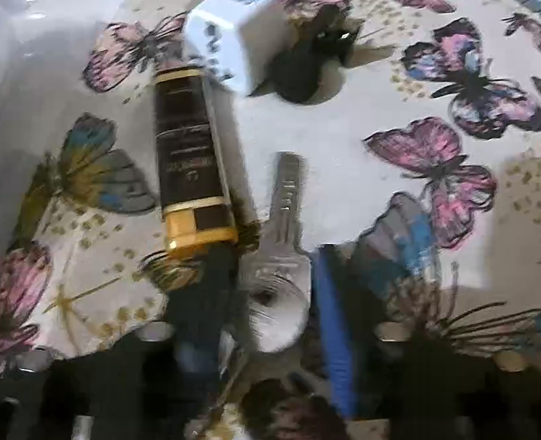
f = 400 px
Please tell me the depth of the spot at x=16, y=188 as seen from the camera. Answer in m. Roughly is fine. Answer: The depth is 0.14 meters.
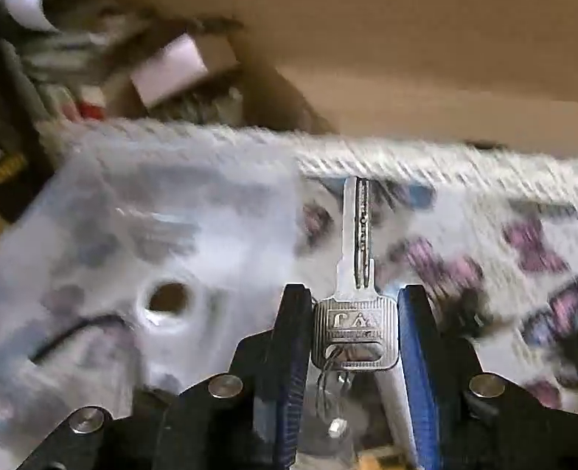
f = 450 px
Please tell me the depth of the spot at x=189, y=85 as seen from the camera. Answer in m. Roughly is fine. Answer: The depth is 0.39 meters.
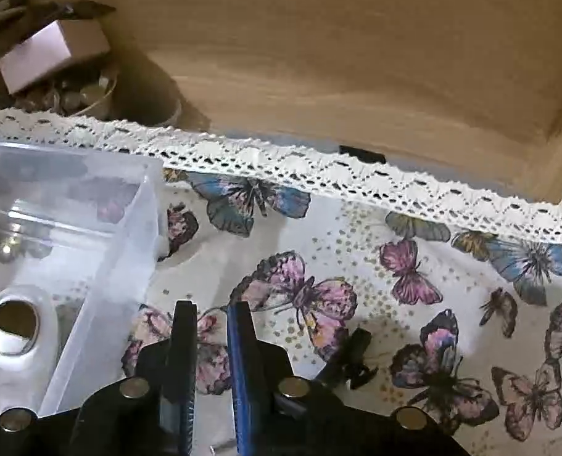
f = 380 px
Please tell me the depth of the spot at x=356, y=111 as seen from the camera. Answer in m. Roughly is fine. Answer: The depth is 0.33 meters.
